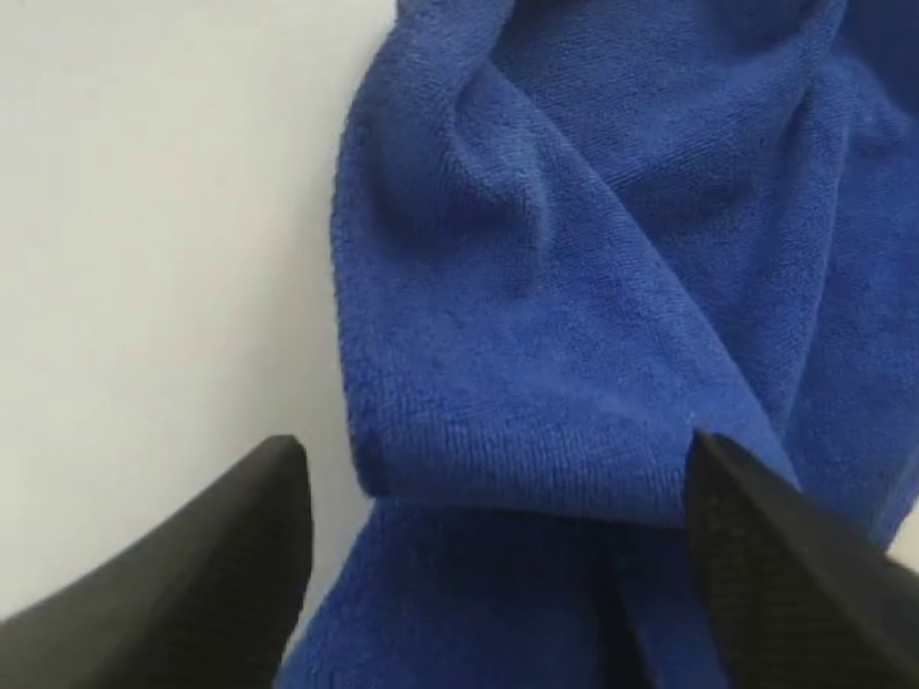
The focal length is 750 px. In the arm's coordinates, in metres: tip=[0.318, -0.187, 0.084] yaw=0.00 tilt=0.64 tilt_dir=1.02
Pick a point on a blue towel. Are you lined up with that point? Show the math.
Blue towel: pixel (659, 195)
Spot straight below the gripper: (487, 486)
Offset right in the image ≈ 0.068 m
Offset up in the image ≈ 0.070 m
Image right, in the arm's axes = (cos(yaw), sin(yaw)) = (cos(0.00), sin(0.00)) = (1.000, 0.000)
Image up, in the arm's axes = (-sin(yaw), cos(yaw)) = (0.000, 1.000)
Move = offset right × image right + offset up × image up = 0.068 × (1.000, 0.000) + 0.070 × (0.000, 1.000) = (0.068, 0.070) m
New position = tip + move = (0.318, -0.187) + (0.068, 0.070) = (0.386, -0.117) m
Length of the move = √(0.068² + 0.070²) = 0.098 m
Lined up (within 0.02 m)? 0.098 ≥ 0.02, so no
